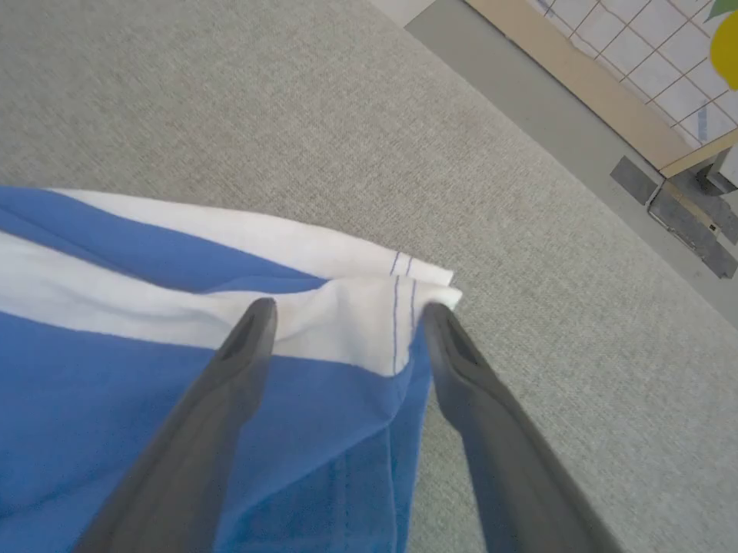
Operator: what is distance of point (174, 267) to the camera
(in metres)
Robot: Approx. 0.12 metres.
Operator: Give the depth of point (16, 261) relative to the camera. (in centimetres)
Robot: Approx. 10 centimetres.
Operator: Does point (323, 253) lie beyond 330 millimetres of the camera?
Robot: No.
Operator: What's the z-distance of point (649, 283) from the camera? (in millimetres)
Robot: Approx. 173 millimetres.
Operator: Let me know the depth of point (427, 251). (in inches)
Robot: Approx. 6 inches.
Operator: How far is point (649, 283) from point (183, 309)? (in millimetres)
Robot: Approx. 188 millimetres.
